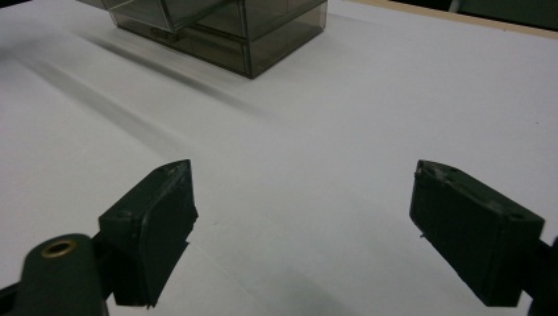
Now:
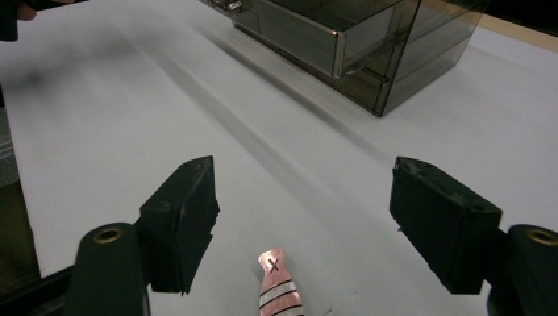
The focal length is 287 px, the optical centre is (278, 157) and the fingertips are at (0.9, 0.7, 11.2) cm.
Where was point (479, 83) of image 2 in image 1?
[344, 42]
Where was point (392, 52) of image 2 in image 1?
[239, 11]
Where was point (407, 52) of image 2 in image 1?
[248, 6]
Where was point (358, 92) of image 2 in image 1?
[233, 62]
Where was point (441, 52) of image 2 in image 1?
[297, 14]
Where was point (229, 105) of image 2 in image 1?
[105, 93]
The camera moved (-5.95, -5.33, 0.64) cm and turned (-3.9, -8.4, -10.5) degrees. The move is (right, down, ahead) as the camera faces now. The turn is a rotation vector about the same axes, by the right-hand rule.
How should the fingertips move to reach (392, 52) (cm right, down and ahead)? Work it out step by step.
Match in image 1: (239, 11)
Lens distortion: small
With the camera's turn undone = (239, 11) rotated by (3.9, 8.4, 10.5) degrees = (310, -15)
Shift in x = 310 - 392 = -82 px
Pixels from centre = 310 - 278 = 32 px
Depth = (focal length * move right - pixels from centre * move ahead) / shift = (287 * (-5.95) - 32 * 0.64) / (-82) = (-1707.65 - 20.48) / (-82) = -1728.13 / (-82) = 21.1 cm
Right of the camera = (x - centre x) * depth / focal length = (392 - 278) * 21.1 / 287 = 8.4 cm
Down from the camera = (y - centre y) * depth / focal length = (52 - 157) * 21.1 / 287 = -7.7 cm
Offset = (right, down, depth) - fingertips = (8.4, -7.7, 21.1) - (0.9, 0.7, 11.2) = (7.5, -8.4, 9.9) cm
Between the fingers? no
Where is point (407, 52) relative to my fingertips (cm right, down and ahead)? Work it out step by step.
Match in image 1: (248, 6)
Lens distortion: small
With the camera's turn undone = (248, 6) rotated by (3.9, 8.4, 10.5) degrees = (321, -19)
Shift in x = 321 - 407 = -86 px
Pixels from centre = 321 - 278 = 43 px
Depth = (focal length * move right - pixels from centre * move ahead) / shift = (287 * (-5.95) - 43 * 0.64) / (-86) = (-1707.65 - 27.52) / (-86) = -1735.17 / (-86) = 20.2 cm
Right of the camera = (x - centre x) * depth / focal length = (407 - 278) * 20.2 / 287 = 9.1 cm
Down from the camera = (y - centre y) * depth / focal length = (52 - 157) * 20.2 / 287 = -7.4 cm
Offset = (right, down, depth) - fingertips = (9.1, -7.4, 20.2) - (0.9, 0.7, 11.2) = (8.2, -8.1, 9.0) cm
Between the fingers? no
